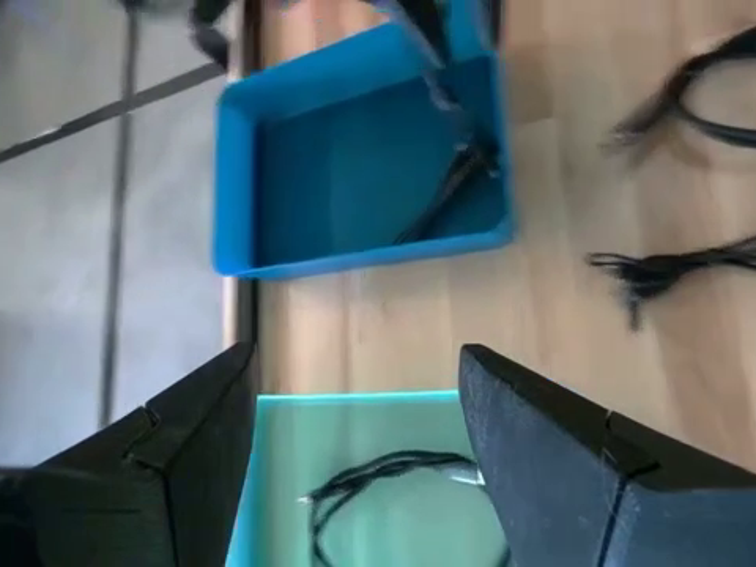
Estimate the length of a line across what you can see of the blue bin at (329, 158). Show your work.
Physical span ~ 25.5 cm
Edge pixels: (218, 160), (504, 120)
Span in the image = sqrt((504 - 218)**2 + (160 - 120)**2) = 289 px
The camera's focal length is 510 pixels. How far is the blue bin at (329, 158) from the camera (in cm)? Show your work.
Distance = focal length * physical span / span in the image = 510 * 25.5 / 289 = 45.0 cm
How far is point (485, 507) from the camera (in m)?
0.36
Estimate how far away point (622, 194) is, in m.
0.36
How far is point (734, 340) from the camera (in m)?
0.31
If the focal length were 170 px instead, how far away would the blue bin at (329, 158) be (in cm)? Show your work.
Distance = focal length * physical span / span in the image = 170 * 25.5 / 289 = 15.0 cm
